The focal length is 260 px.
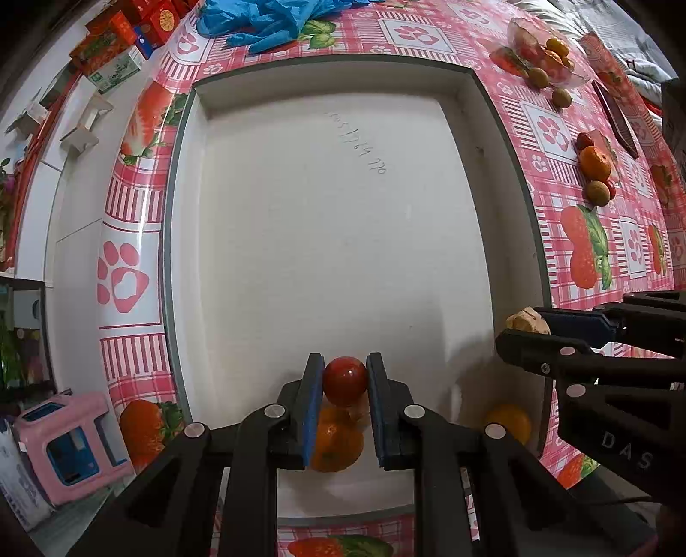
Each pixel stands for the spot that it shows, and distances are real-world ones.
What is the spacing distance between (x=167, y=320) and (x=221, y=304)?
3.9 centimetres

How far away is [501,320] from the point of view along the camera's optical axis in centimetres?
15.4

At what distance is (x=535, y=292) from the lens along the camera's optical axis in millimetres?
134

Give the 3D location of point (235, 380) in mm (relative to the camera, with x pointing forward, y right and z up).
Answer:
(145, -67, -53)

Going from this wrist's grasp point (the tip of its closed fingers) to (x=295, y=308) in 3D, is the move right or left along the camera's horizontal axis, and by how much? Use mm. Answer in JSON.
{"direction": "left", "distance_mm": 28}

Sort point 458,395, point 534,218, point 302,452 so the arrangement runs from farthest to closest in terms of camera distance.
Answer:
point 458,395 > point 534,218 > point 302,452

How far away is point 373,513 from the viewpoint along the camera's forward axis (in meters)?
0.115

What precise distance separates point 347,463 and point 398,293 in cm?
10.0

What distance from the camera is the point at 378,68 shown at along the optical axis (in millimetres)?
139

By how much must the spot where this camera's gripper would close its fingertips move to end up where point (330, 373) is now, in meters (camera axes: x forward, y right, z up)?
(-0.017, -0.007, -0.001)

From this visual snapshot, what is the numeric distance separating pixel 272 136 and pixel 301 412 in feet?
0.551

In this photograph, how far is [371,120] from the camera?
0.158 metres

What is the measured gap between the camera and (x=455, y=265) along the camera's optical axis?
155mm

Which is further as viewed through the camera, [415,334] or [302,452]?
[415,334]

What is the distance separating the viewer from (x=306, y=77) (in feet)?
0.468

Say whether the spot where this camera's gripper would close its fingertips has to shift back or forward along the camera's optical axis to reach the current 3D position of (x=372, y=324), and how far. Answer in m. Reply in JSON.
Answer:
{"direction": "forward", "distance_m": 0.020}

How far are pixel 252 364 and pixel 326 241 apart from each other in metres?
0.085

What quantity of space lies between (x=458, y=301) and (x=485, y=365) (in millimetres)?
48

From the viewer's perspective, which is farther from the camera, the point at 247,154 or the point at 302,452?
the point at 247,154

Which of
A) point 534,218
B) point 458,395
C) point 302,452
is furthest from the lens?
point 458,395

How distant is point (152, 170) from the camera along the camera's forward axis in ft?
0.454

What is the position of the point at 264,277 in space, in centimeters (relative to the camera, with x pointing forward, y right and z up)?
(14.9, -4.7, 0.9)

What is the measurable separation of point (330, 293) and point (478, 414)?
12.9cm

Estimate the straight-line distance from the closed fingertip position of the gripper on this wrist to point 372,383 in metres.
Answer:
0.033

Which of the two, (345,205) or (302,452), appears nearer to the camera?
(302,452)

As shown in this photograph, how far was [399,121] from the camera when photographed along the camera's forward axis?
15.9 centimetres

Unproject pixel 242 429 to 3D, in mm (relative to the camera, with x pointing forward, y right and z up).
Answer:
(67, -31, -41)
